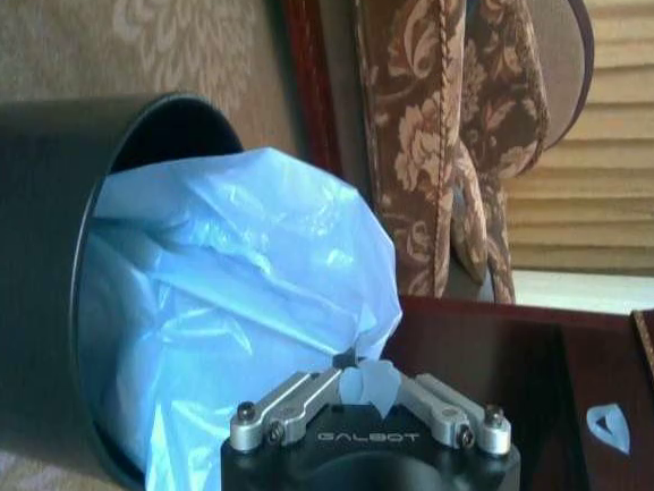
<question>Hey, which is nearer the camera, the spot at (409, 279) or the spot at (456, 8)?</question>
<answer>spot at (456, 8)</answer>
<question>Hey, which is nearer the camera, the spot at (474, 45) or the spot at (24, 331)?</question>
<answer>spot at (24, 331)</answer>
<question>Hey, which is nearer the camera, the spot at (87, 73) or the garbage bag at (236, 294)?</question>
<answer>garbage bag at (236, 294)</answer>
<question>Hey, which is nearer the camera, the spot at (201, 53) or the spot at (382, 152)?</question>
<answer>spot at (201, 53)</answer>
